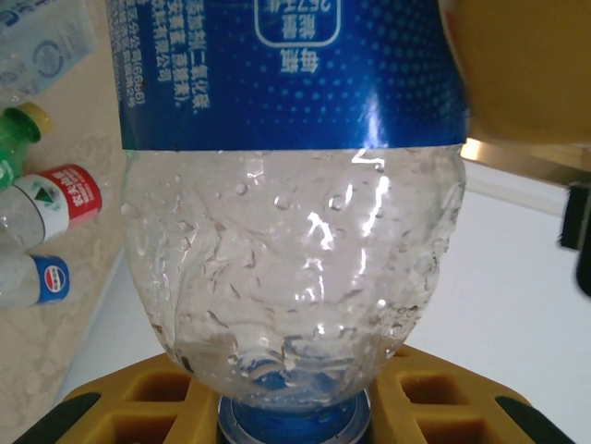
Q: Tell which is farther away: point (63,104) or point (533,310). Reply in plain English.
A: Comparing point (63,104) with point (533,310), the object at greater depth is point (533,310).
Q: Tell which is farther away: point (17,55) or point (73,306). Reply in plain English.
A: Comparing point (17,55) with point (73,306), the object at greater depth is point (73,306).
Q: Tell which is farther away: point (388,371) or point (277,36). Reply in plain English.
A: Comparing point (388,371) with point (277,36), the object at greater depth is point (388,371).
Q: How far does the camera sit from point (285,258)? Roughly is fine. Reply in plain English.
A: The distance between the camera and point (285,258) comes out to 52 mm.
